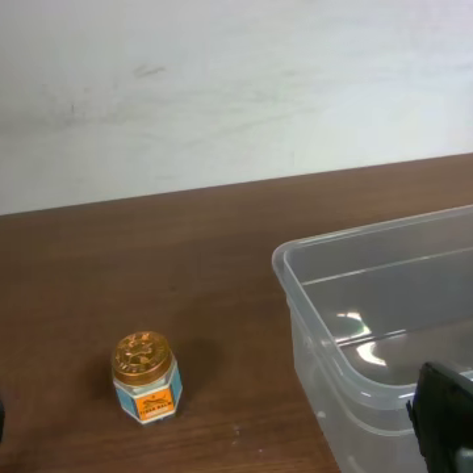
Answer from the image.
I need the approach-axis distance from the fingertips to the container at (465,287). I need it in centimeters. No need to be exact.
Around 20cm.

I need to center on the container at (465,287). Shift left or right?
Right.

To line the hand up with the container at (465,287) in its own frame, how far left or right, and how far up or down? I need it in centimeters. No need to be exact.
19cm right, 10cm down.

